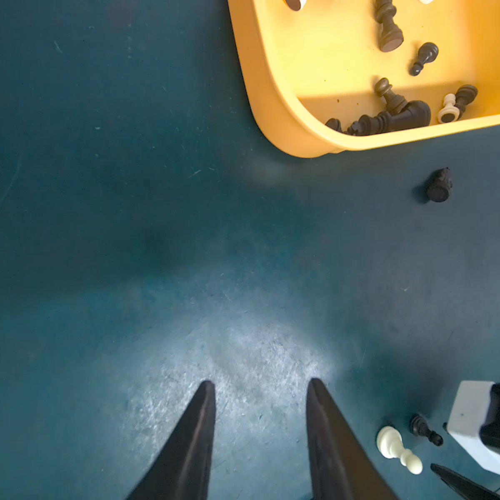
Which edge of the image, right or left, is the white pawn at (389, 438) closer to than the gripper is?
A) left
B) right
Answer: B)
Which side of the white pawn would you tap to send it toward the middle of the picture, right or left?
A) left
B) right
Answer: B)
